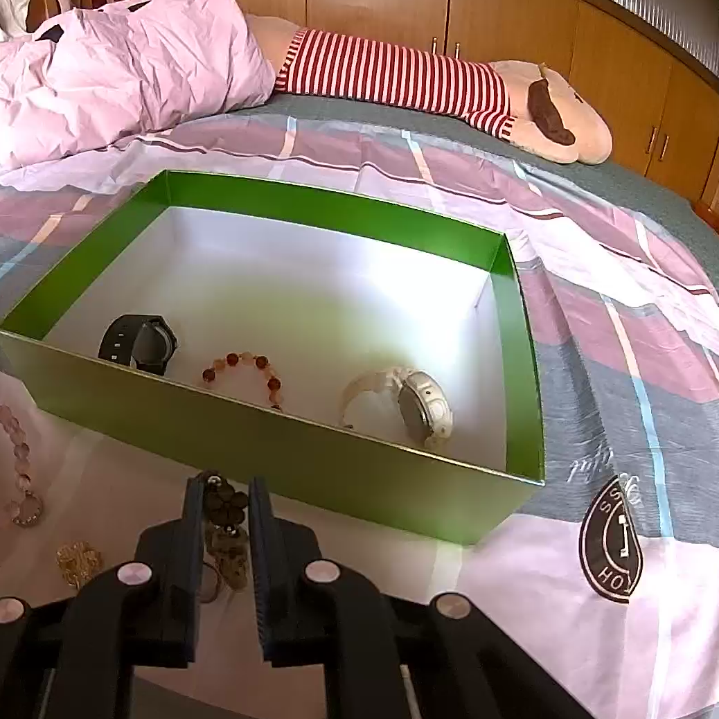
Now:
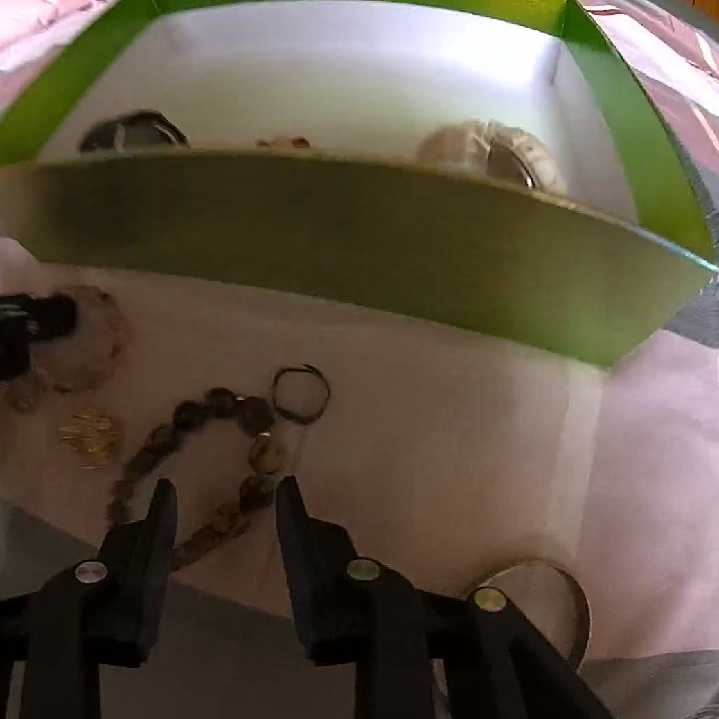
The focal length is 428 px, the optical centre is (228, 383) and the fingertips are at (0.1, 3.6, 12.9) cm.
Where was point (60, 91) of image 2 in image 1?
[83, 269]
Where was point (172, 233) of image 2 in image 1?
[158, 427]
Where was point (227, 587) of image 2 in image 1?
[175, 682]
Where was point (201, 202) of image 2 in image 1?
[188, 416]
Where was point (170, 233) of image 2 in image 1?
[156, 427]
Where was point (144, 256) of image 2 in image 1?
[130, 434]
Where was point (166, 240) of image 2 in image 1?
[151, 429]
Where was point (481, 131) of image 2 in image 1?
[397, 373]
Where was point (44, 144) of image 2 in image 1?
[61, 316]
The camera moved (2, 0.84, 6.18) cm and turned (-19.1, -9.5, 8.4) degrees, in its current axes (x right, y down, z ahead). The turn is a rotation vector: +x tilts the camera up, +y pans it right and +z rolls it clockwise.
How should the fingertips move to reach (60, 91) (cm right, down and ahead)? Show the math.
In image 1: (83, 269)
Lens distortion: too large to triangulate
Depth ≈ 17.8 cm
Right of the camera ≈ -9.1 cm
Down from the camera ≈ -15.8 cm
From the fingertips = (right, down, depth) - fingertips = (-9.1, -15.8, 17.8) - (0.1, 3.6, 12.9) = (-9.2, -19.4, 4.9) cm
Between the fingers? no
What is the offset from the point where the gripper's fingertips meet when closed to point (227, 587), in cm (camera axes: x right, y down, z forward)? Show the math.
In image 1: (175, 682)
Lens distortion: too large to triangulate
Depth ≈ 12.9 cm
Right of the camera ≈ 0.0 cm
Down from the camera ≈ 6.7 cm
From the fingertips = (right, down, depth) - fingertips = (0.0, 6.7, 12.9) - (0.1, 3.6, 12.9) = (-0.1, 3.1, 0.0) cm
Between the fingers? no
